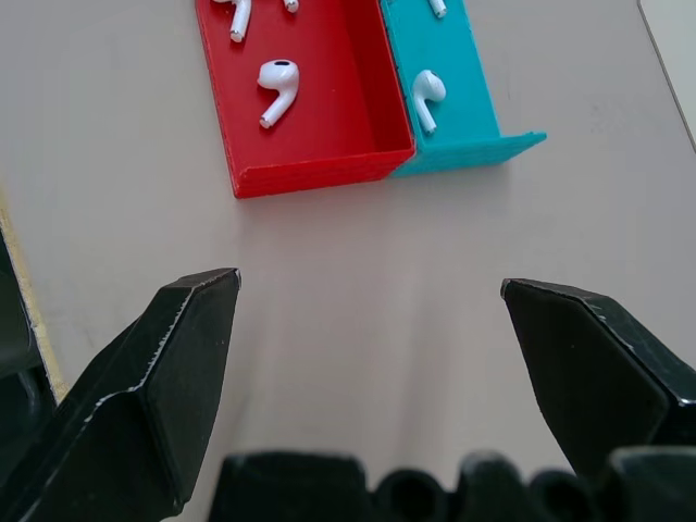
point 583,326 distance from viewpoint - 7.2 centimeters
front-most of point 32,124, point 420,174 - Point 32,124
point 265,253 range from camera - 18.7 centimeters
